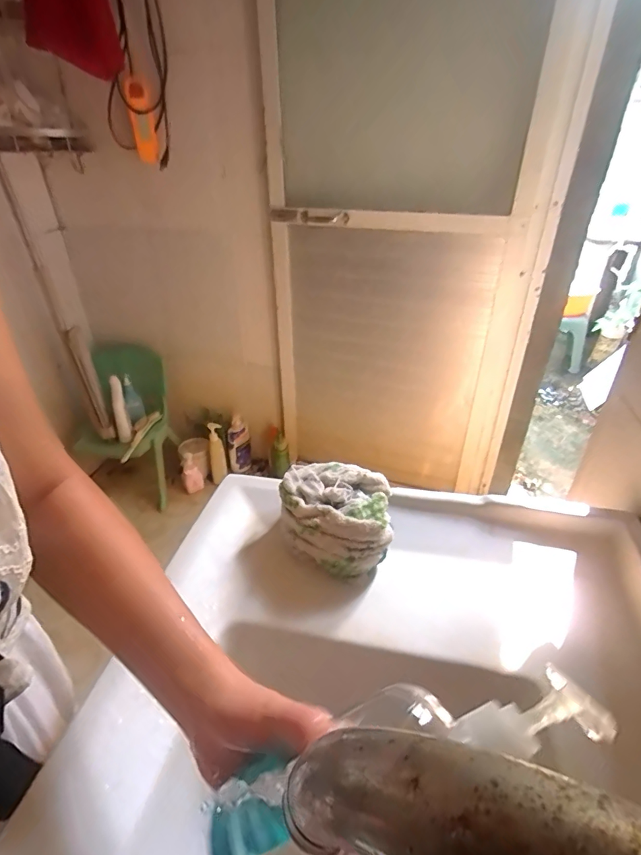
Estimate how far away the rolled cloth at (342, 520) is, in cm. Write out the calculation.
Opposite edges: (340, 462), (341, 577)
Physical size parallel to the image plane ~ 12.0 cm
Apparent size = sqrt((341 - 340)**2 + (577 - 462)**2) = 115 px
Focal length ~ 440 px
Depth = focal length * physical size / apparent size = 440 * 12.0 / 115 = 45.9 cm
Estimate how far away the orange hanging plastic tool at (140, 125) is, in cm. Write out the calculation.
Opposite edges: (132, 74), (153, 164)
Physical size parallel to the image plane ~ 26.0 cm
Apparent size = sqrt((153 - 132)**2 + (164 - 74)**2) = 92 px
Depth = focal length * physical size / apparent size = 440 * 26.0 / 92 = 124.3 cm
